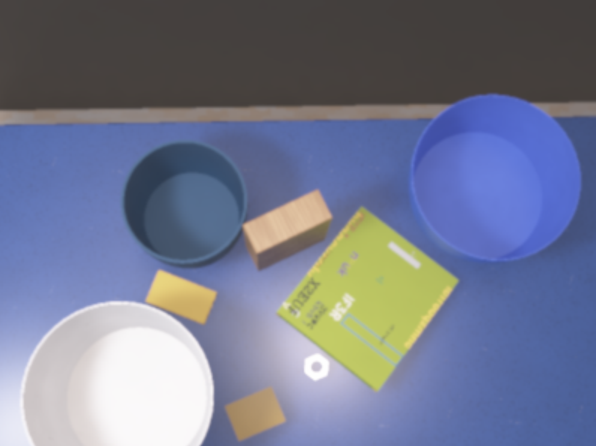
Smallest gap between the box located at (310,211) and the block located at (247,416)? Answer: approximately 5.5 in
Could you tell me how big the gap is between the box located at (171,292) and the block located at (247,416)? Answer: approximately 3.9 in
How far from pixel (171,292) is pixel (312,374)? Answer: approximately 7.7 in
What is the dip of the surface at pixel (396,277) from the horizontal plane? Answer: approximately 10°
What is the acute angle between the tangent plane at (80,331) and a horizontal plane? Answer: approximately 83°
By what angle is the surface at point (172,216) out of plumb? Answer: approximately 90°
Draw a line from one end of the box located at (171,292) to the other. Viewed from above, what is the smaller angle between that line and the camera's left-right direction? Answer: approximately 21°
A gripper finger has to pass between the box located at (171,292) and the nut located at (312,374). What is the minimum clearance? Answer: approximately 5.1 in
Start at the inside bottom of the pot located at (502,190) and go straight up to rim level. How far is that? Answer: approximately 3.6 in
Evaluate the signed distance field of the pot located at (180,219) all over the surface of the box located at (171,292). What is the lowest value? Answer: approximately 0.4 in
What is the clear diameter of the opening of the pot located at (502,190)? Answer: approximately 7.6 in
